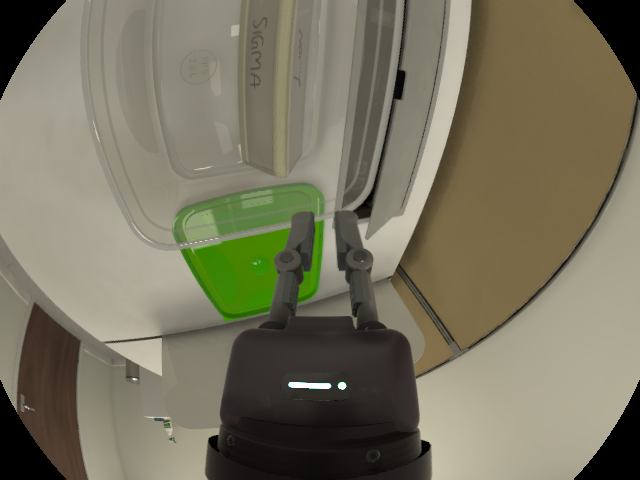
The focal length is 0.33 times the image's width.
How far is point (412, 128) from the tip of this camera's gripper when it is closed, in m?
0.183

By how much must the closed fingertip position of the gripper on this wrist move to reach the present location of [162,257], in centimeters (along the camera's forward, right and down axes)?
(9.7, -20.5, 2.6)

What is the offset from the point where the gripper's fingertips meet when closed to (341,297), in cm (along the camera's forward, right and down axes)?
(31.9, 4.4, 12.8)

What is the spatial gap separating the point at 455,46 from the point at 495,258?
1.053 feet

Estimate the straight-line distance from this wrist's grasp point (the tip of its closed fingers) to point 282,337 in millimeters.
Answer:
73

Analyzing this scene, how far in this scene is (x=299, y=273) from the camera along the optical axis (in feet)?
0.324

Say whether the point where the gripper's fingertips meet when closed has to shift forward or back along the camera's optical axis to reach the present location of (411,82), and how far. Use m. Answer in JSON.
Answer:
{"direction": "forward", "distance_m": 0.029}

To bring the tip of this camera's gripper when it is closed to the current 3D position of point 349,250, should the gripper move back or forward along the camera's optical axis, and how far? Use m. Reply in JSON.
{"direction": "back", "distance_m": 0.018}

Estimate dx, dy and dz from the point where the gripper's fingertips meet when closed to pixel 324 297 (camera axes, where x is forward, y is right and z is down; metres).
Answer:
(0.310, 0.007, 0.125)

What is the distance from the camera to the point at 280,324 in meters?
0.072

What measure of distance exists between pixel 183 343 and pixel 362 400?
1.410ft

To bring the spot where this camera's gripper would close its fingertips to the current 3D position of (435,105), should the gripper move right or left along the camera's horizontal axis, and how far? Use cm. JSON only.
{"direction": "right", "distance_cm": 15.3}

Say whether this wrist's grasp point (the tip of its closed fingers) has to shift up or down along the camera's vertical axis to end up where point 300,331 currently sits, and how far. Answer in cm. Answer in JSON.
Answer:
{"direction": "down", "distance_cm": 3.2}

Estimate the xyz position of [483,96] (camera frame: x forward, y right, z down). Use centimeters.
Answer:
(19.3, 24.4, -21.4)

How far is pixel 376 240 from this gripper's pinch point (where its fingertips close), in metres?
0.262

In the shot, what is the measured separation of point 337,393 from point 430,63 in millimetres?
292

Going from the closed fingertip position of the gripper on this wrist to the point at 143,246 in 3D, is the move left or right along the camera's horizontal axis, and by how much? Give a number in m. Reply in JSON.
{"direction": "left", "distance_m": 0.220}

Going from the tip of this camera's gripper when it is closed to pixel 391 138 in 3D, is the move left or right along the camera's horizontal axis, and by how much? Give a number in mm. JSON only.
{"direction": "right", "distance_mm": 65}

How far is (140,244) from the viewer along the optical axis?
19.1 centimetres

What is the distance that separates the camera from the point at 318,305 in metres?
0.422
